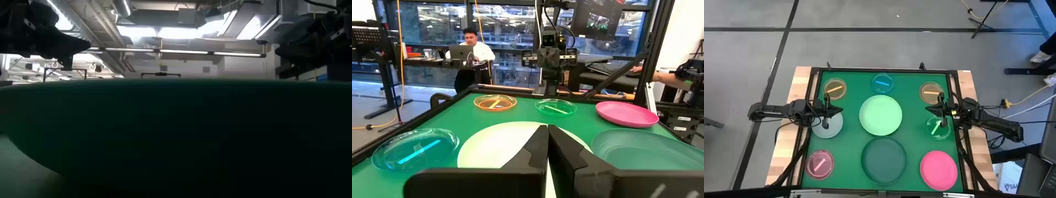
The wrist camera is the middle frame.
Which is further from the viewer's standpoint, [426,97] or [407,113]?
[426,97]

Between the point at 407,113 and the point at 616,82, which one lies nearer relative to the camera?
the point at 616,82

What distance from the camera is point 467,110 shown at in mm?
602

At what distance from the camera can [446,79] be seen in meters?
3.478

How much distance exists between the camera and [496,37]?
3.260 metres

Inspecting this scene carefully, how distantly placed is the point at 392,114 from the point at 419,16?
1.972m

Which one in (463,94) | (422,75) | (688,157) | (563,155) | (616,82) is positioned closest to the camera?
(563,155)

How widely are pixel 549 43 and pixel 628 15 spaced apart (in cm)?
330.8

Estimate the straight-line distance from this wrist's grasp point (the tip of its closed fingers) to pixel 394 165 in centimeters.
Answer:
35.4

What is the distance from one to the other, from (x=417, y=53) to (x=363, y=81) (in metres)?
2.141

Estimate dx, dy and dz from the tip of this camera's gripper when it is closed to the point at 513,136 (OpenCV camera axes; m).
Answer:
(-0.048, 0.065, 0.306)

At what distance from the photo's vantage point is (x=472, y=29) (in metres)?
2.490

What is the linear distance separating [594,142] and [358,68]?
15.394 feet

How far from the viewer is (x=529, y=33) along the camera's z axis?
10.489 ft

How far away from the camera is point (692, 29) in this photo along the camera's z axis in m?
2.345

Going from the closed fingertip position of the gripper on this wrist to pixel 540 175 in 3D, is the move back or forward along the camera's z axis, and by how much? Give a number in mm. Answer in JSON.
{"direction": "back", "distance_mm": 74}

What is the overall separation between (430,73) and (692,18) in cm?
427.4

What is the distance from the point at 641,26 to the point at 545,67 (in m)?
3.453

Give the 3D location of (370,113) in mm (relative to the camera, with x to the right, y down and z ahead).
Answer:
(-2145, 174, 2383)

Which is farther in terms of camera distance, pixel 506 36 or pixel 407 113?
pixel 506 36

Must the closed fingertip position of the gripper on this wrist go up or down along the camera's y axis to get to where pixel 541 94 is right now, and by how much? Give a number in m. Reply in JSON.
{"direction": "up", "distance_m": 0.046}

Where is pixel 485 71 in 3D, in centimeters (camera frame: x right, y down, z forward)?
(-60.4, -40.9, 246.7)

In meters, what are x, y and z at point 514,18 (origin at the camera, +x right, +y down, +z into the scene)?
(-0.266, -1.449, 3.145)

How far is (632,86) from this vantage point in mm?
884

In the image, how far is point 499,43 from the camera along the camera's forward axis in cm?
328.2

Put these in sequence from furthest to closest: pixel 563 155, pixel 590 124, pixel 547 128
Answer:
pixel 590 124 → pixel 547 128 → pixel 563 155

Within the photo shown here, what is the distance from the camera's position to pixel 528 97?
0.759 meters
